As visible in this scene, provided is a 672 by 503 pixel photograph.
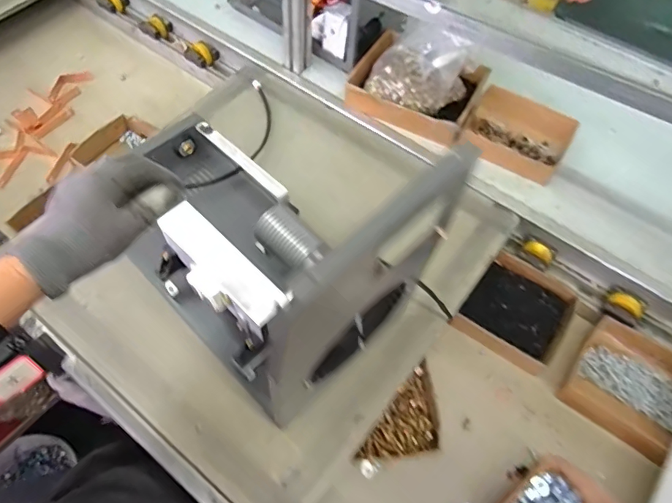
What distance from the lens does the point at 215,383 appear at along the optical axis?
0.623 metres

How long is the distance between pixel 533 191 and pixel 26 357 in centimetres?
77.8

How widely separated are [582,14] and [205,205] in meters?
0.977

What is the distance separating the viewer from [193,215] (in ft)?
1.982

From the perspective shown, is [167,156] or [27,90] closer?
[167,156]

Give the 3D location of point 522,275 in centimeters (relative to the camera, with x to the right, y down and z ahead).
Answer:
(31.5, 4.2, 80.4)

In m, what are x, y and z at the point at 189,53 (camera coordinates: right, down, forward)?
(-0.327, -0.440, 1.033)

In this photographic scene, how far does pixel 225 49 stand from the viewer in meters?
1.028

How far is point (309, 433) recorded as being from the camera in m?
0.590

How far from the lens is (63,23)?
3.680 feet

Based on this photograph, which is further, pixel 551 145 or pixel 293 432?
pixel 551 145

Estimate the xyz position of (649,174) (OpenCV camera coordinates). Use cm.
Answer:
(58.1, -14.2, 90.1)

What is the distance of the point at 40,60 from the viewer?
1.053 meters

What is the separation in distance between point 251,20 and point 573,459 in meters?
1.052

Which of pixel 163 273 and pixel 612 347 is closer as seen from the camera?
pixel 163 273

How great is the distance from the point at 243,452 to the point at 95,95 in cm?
84.9

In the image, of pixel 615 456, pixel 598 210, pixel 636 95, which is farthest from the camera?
pixel 598 210

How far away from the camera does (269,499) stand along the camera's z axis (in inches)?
21.61

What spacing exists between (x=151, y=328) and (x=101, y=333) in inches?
2.79

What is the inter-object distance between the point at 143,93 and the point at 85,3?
0.354 m

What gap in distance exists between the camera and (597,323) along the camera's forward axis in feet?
2.436

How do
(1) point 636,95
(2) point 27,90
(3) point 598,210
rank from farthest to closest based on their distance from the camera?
(2) point 27,90
(3) point 598,210
(1) point 636,95

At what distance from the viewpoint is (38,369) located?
0.353 metres
